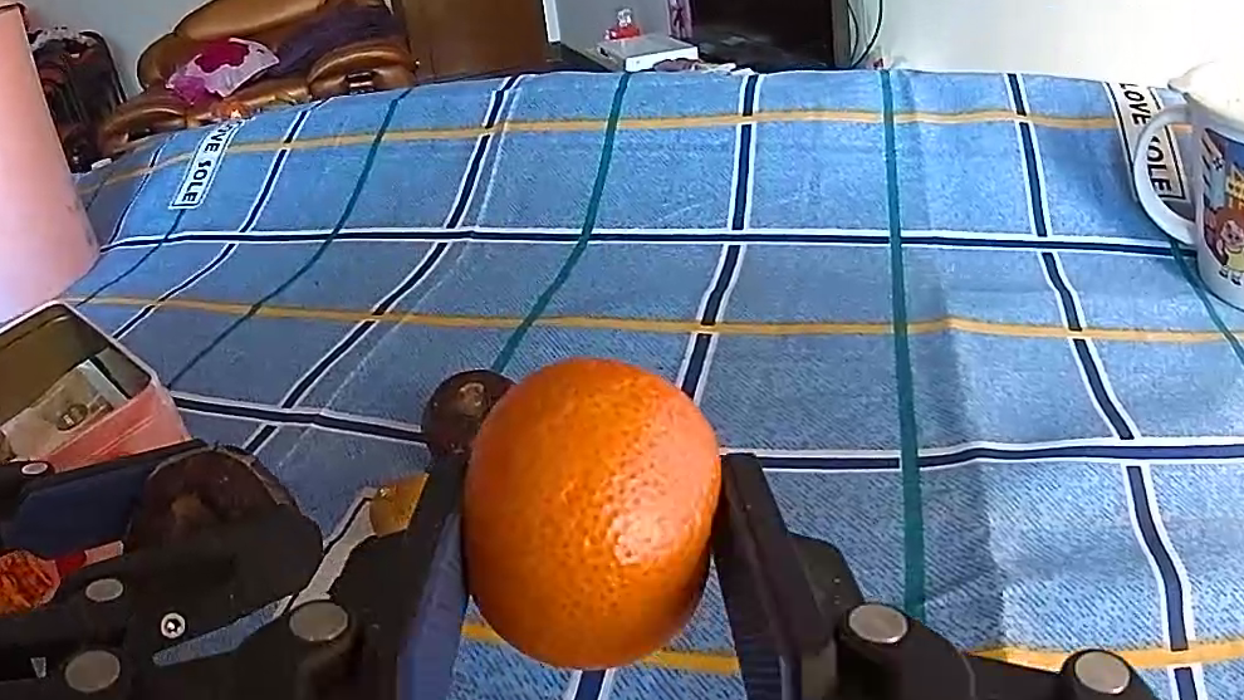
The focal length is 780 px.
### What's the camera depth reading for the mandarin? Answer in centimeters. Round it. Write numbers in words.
nine centimetres

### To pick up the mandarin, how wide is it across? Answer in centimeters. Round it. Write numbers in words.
three centimetres

